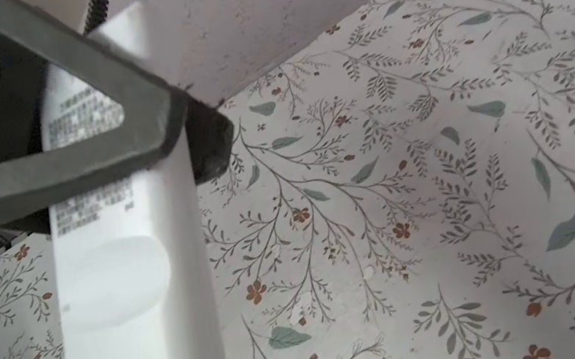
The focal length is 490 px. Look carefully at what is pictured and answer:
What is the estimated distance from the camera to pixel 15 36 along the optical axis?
140 millimetres

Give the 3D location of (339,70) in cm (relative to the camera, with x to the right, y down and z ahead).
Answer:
(5.5, -10.5, 52.9)

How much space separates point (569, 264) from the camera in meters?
0.33

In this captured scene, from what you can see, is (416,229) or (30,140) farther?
(416,229)

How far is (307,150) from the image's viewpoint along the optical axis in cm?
47.3

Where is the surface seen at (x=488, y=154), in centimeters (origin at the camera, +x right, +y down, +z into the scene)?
(16.3, -1.8, 40.0)

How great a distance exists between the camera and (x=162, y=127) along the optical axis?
0.403 ft

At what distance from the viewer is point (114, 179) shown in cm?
13.3

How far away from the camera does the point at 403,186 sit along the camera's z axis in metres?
0.41

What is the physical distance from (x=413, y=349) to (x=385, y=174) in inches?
5.90

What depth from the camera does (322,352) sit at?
13.55 inches

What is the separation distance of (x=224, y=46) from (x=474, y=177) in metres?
0.36

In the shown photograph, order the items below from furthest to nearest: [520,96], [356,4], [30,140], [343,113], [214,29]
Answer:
[356,4] > [214,29] > [343,113] > [520,96] > [30,140]

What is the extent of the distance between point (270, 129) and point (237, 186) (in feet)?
0.23

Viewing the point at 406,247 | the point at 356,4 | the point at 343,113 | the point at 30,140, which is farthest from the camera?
the point at 356,4

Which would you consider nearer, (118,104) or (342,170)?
(118,104)

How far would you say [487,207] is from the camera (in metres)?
0.37

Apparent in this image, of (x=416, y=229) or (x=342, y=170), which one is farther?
(x=342, y=170)

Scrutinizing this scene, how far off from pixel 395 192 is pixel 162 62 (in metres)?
0.30

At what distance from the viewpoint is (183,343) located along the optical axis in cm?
12.0

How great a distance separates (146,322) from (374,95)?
40.1cm

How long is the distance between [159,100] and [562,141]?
0.36 m

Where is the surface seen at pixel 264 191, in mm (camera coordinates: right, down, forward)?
(-21, 13, 458)
